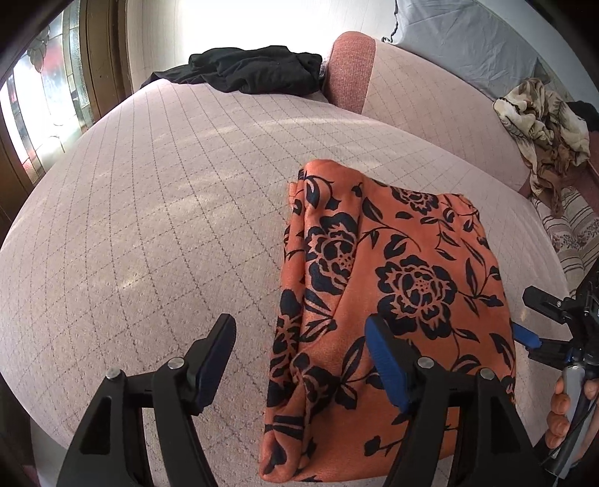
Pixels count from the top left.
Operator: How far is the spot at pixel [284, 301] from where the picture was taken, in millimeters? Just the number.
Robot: 147
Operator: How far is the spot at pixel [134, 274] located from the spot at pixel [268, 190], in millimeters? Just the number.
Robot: 162
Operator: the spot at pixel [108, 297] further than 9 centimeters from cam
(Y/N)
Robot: Y
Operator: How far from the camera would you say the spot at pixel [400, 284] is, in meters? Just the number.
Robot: 0.148
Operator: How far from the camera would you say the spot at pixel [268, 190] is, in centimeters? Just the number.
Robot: 24.3
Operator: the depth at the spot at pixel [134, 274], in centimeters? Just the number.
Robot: 16.0
